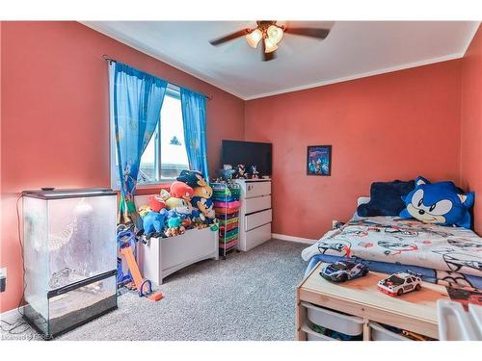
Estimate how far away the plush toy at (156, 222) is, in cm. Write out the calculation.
Endpoints: (149, 210), (149, 235)
Actual size ≈ 24.9 cm
Size in the image = 235 - 210 = 25 px
Focal length ≈ 240 px
Distance from the camera = focal length · actual size / size in the image = 240 · 24.9 / 25 = 239.0 cm
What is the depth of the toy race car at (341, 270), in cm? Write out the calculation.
Endpoints: (321, 276), (366, 265)
Actual size ≈ 26.7 cm
Size in the image = √((366 - 321)² + (276 - 265)²) = 46 px
Distance from the camera = focal length · actual size / size in the image = 240 · 26.7 / 46 = 139.3 cm
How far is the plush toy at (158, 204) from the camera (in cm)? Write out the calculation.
Endpoints: (148, 205), (165, 205)
Actual size ≈ 17.9 cm
Size in the image = 165 - 148 = 17 px
Distance from the camera = focal length · actual size / size in the image = 240 · 17.9 / 17 = 252.7 cm
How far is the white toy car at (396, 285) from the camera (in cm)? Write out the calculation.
Endpoints: (379, 290), (419, 277)
Actual size ≈ 21.6 cm
Size in the image = √((419 - 379)² + (290 - 277)²) = 42 px
Distance from the camera = focal length · actual size / size in the image = 240 · 21.6 / 42 = 123.4 cm
